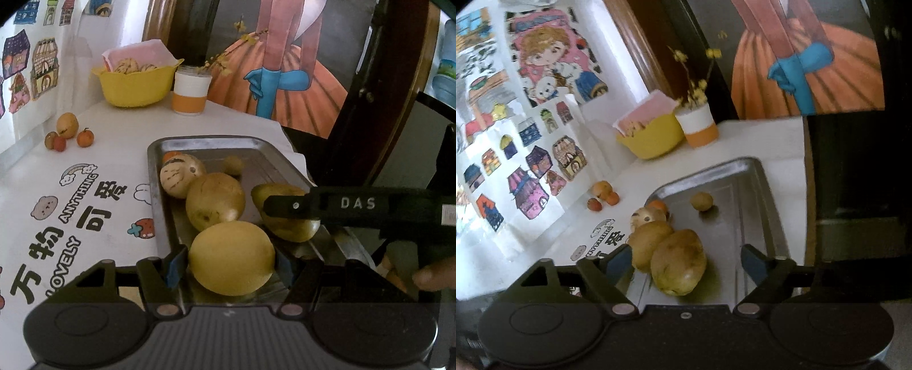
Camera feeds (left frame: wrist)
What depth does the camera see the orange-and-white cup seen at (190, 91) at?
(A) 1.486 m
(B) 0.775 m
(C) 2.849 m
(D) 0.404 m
(D) 0.404 m
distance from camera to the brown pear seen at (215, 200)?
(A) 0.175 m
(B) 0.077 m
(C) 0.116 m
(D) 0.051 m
(A) 0.175 m
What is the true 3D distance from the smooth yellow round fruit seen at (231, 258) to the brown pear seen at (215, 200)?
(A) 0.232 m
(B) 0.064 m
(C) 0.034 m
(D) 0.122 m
(B) 0.064 m
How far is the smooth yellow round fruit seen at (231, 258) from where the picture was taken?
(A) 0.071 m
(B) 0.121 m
(B) 0.121 m
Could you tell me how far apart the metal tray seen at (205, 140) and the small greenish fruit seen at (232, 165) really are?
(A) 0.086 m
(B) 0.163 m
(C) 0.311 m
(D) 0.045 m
(A) 0.086 m
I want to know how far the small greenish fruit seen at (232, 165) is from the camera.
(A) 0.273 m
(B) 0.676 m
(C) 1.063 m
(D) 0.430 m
(A) 0.273 m
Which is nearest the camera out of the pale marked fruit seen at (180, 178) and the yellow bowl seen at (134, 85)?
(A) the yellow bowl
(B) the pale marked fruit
(B) the pale marked fruit
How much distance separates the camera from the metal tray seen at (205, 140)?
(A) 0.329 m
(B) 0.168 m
(A) 0.329 m
